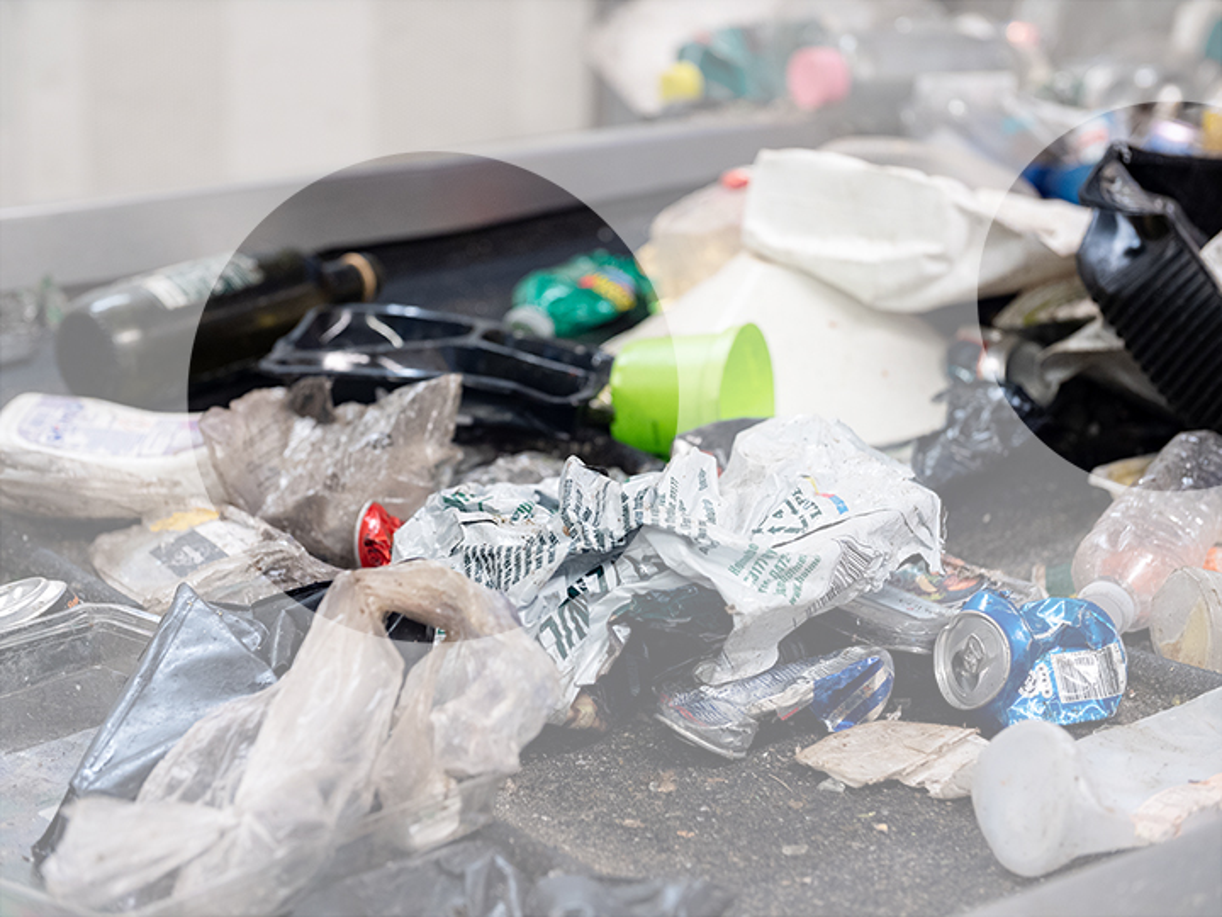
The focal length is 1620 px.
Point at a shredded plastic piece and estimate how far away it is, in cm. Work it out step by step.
Location: (333, 457)
Endpoints: (218, 467), (448, 444)
Size in pixels = √((448 − 218)² + (467 − 444)²) = 231 px
Real size ≈ 15.0 cm
Distance from the camera = focal length × real size / size in pixels = 1620 × 15.0 / 231 = 105.2 cm
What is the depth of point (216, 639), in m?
0.815
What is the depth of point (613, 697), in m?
0.874
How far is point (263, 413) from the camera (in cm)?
107.4
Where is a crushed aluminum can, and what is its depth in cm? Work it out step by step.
Location: (781, 698)
Endpoints: (659, 720), (893, 675)
Size in pixels = √((893 − 659)² + (720 − 675)²) = 238 px
Real size ≈ 12.6 cm
Distance from the camera = focal length × real size / size in pixels = 1620 × 12.6 / 238 = 85.8 cm
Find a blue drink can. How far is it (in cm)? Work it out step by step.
Location: (1031, 661)
Endpoints: (934, 652), (1126, 668)
Size in pixels = √((1126 − 934)² + (668 − 652)²) = 193 px
Real size ≈ 10.2 cm
Distance from the camera = focal length × real size / size in pixels = 1620 × 10.2 / 193 = 85.6 cm
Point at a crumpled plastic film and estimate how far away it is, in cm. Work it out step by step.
Location: (689, 534)
Endpoints: (394, 554), (939, 513)
Size in pixels = √((939 − 394)² + (554 − 513)²) = 547 px
Real size ≈ 29.1 cm
Distance from the camera = focal length × real size / size in pixels = 1620 × 29.1 / 547 = 86.2 cm
